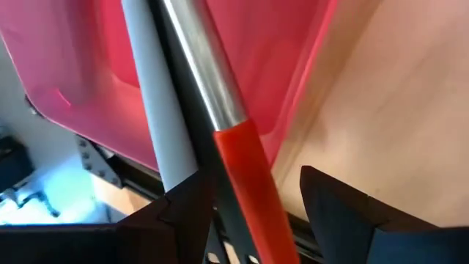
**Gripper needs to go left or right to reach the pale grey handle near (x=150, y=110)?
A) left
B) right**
A) left

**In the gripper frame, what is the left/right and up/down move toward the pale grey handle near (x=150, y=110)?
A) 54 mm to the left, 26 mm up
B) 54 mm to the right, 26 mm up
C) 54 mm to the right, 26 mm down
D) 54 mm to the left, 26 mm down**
A) 54 mm to the left, 26 mm up

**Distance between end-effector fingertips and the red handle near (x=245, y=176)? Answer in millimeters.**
6 mm.

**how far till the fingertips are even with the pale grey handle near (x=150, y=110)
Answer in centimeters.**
2.0 cm.

